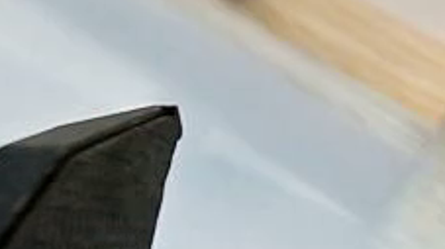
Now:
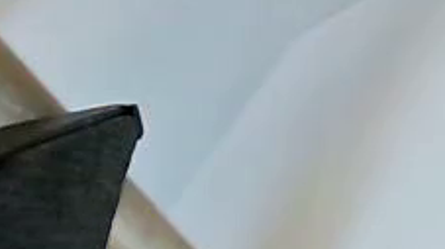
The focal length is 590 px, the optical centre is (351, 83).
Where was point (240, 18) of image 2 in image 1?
out of view
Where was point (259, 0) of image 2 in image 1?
out of view
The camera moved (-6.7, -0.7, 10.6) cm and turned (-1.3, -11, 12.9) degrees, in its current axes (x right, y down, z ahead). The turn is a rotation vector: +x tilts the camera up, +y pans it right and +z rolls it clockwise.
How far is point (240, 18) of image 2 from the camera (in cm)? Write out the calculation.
Match in image 1: out of view, so can't triangulate
Estimated depth: about 19.6 cm
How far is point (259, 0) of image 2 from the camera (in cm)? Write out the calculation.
Match in image 1: out of view, so can't triangulate
Estimated depth: about 19.9 cm
